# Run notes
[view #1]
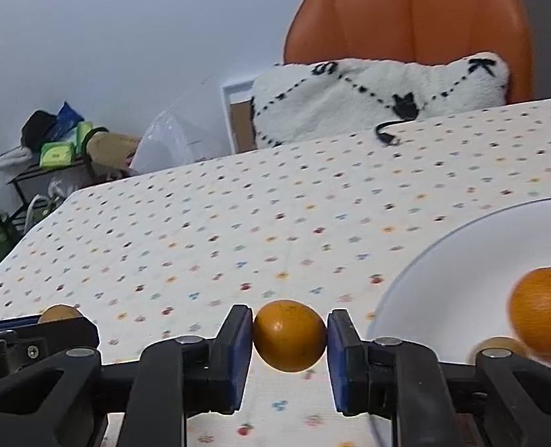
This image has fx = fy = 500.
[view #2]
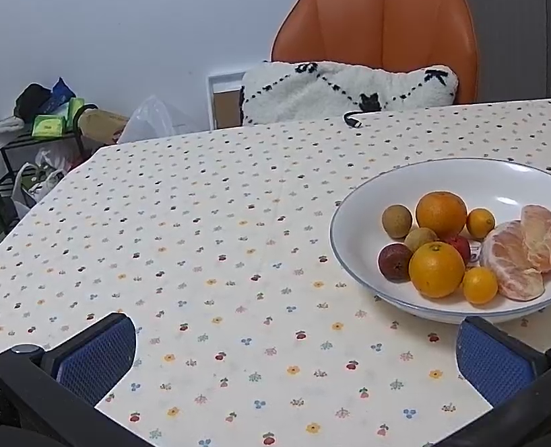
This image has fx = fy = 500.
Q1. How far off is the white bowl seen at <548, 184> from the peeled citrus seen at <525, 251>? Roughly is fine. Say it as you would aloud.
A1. ninety-seven millimetres

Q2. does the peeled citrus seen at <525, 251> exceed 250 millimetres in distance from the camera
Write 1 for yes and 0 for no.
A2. 1

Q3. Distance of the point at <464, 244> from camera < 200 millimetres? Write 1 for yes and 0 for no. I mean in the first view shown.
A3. 0

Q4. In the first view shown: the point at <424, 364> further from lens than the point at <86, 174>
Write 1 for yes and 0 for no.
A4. 0

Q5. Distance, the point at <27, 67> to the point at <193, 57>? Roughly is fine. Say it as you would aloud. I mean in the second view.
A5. seven hundred ninety-one millimetres

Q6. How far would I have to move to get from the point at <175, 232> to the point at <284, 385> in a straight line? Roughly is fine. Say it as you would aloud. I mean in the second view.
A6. two hundred thirty-five millimetres

